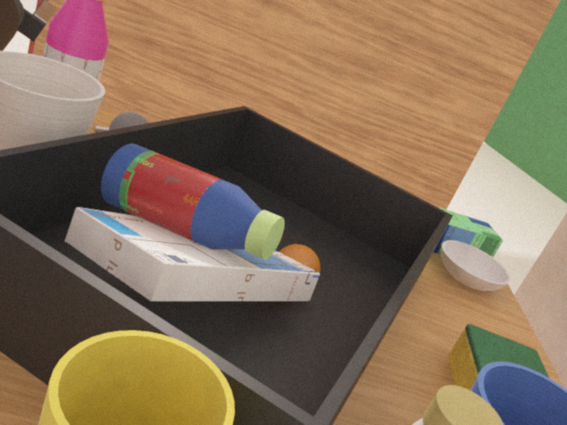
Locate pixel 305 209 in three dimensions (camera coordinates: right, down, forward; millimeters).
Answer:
(25, -3, 648)

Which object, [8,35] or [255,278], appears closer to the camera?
[255,278]

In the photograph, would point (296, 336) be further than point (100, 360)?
Yes

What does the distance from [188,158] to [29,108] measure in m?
0.187

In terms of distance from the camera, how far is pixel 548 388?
0.986 feet

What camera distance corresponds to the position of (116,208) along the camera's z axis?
505 mm

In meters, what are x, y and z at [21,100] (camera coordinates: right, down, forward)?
(-0.183, -0.078, 0.417)

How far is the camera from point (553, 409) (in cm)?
30.0

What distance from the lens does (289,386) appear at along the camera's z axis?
1.264 ft

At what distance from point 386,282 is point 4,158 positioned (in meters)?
0.352

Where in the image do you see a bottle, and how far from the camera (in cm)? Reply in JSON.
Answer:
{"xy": [189, 202], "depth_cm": 37.5}

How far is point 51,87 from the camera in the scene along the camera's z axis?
1.623ft

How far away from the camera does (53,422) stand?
194 millimetres

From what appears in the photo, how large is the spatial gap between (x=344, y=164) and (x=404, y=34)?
1.218ft

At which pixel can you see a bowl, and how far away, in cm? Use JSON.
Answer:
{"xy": [474, 265], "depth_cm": 67.2}

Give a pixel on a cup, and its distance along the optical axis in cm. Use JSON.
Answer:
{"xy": [30, 110], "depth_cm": 42.1}

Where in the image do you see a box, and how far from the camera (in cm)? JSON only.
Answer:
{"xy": [184, 263], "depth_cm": 33.2}

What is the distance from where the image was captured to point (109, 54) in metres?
0.931

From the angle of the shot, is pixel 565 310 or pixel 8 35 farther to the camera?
pixel 565 310

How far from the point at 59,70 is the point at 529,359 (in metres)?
0.453

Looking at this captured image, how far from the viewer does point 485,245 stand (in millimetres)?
685
